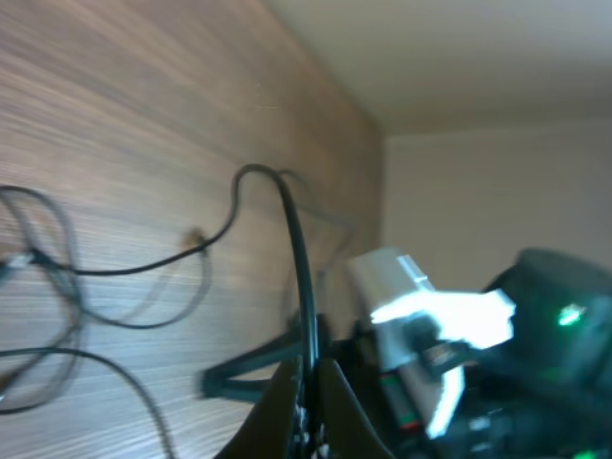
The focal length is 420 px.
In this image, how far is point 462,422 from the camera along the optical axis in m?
0.203

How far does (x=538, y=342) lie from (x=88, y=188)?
1.108ft

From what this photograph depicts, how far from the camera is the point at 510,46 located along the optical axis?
25.22 inches

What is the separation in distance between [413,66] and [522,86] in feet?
0.699

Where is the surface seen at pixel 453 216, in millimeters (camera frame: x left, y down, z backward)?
(-337, -31, -939)

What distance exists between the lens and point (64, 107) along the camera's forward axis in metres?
0.324

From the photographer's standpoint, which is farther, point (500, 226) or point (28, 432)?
point (500, 226)

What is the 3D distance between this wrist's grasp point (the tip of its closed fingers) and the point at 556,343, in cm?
15.9

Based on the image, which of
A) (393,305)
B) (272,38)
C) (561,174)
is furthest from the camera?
(561,174)

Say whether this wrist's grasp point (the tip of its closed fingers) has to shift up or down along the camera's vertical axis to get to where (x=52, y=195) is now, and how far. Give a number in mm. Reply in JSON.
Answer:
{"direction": "up", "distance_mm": 60}

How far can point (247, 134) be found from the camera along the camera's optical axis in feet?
1.751

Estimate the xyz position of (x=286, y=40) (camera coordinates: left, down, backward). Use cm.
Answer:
(2.9, -28.3, -61.7)

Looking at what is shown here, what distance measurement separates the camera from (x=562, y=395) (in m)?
0.205

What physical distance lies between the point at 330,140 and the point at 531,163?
45.8cm

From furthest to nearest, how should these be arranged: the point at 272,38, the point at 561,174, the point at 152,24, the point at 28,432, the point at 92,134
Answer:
the point at 561,174 > the point at 272,38 > the point at 152,24 > the point at 92,134 > the point at 28,432

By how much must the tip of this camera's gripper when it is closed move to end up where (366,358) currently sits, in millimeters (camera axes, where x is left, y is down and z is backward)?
(-31, 33, -118)

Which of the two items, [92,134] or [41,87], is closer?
[41,87]

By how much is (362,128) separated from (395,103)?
0.279ft

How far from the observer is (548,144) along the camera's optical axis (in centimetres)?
86.8

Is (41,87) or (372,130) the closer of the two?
(41,87)

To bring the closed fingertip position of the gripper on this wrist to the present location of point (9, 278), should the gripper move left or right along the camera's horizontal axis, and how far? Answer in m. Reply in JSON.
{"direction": "left", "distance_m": 0.208}

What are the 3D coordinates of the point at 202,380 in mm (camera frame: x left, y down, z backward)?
(56, 82, -225)

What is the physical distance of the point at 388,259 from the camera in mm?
182

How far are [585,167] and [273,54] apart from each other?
0.675 m

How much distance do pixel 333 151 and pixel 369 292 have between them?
2.034ft

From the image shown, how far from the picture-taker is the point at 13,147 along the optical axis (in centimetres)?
29.2

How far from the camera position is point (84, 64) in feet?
1.110
